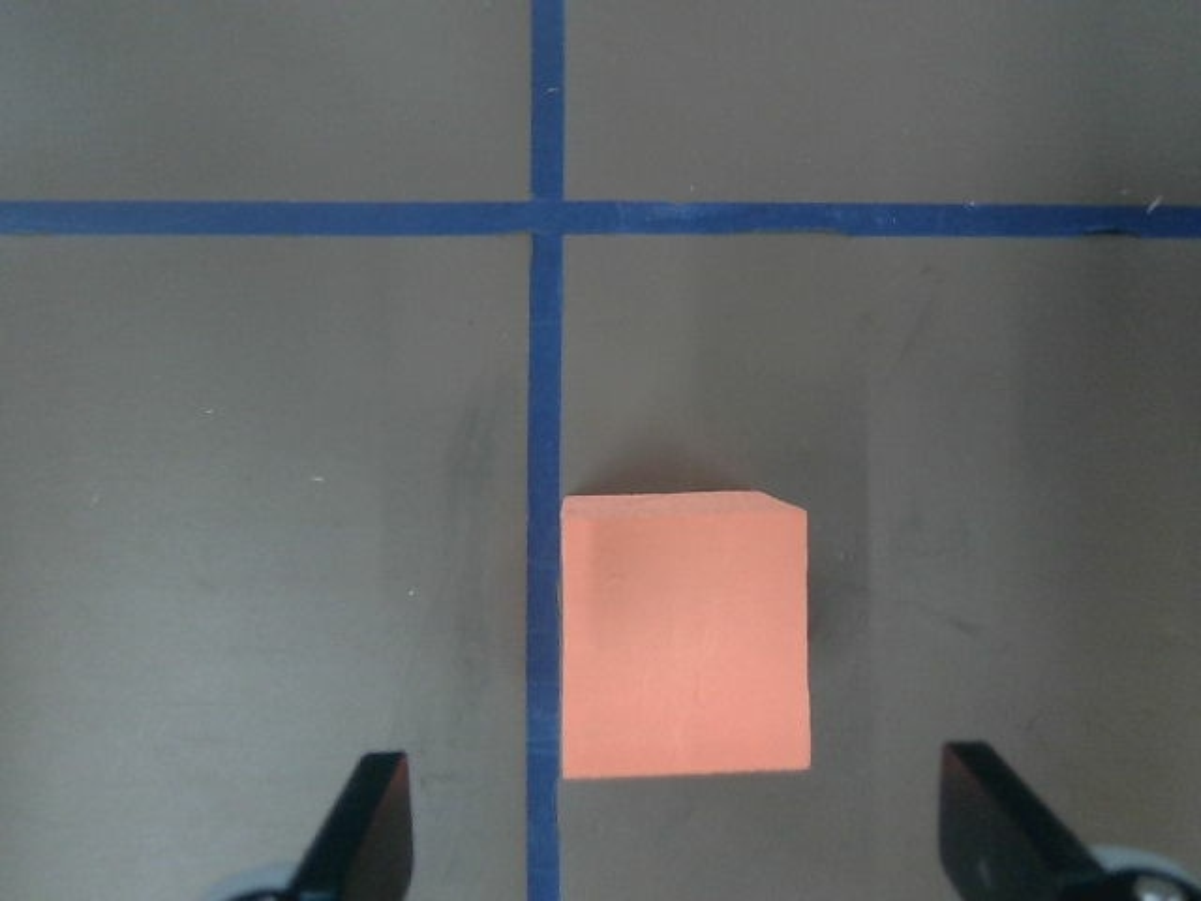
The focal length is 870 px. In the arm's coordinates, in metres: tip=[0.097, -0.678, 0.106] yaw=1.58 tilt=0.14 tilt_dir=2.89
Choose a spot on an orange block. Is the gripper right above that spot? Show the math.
Orange block: pixel (685, 642)
Spot straight below the gripper: (649, 701)
Gap right in the picture: about 0.009 m
Gap up in the picture: about 0.014 m
Picture right, in the arm's axes = (cos(yaw), sin(yaw)) = (cos(1.58), sin(1.58)) = (-0.009, 1.000)
Picture up, in the arm's axes = (-sin(yaw), cos(yaw)) = (-1.000, -0.009)
Move = gap right * picture right + gap up * picture up = 0.009 * (-0.009, 1.000) + 0.014 * (-1.000, -0.009) = (-0.014, 0.009) m
Goal = tip + move = (0.097, -0.678) + (-0.014, 0.009) = (0.083, -0.669) m
Length of the move = sqrt((-0.014)^2 + 0.009^2) = 0.017 m
Lined up (within 0.02 m)? 0.017 < 0.02, so yes
